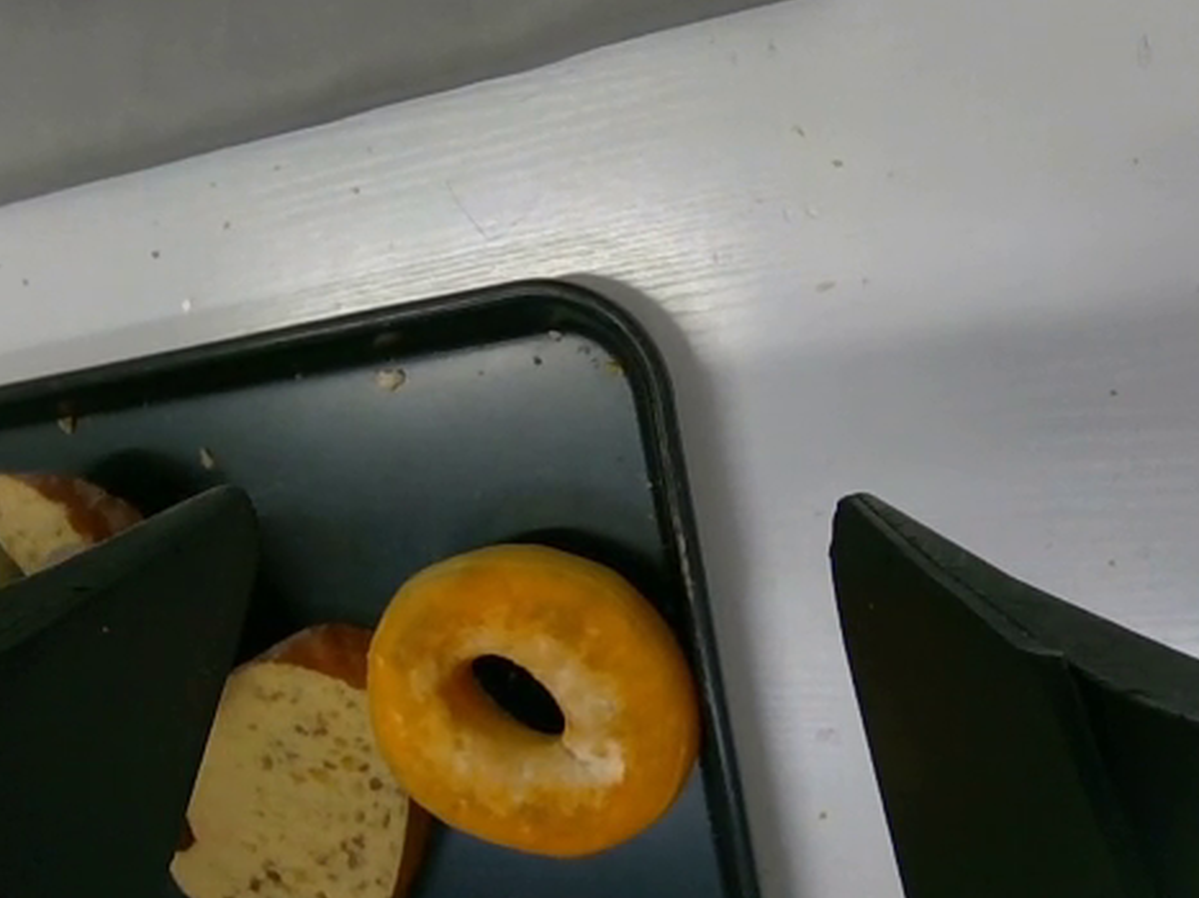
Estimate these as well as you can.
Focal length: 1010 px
Operator: the round orange bun, width
Answer in millimeters.
Robot: Roughly 96 millimeters
Operator: Distance of the black rectangular tray from the lens? Answer in millimeters.
Robot: Roughly 323 millimeters
Operator: Please report the distance between the lens and the round orange bun. Answer in millimeters.
Robot: Roughly 280 millimeters
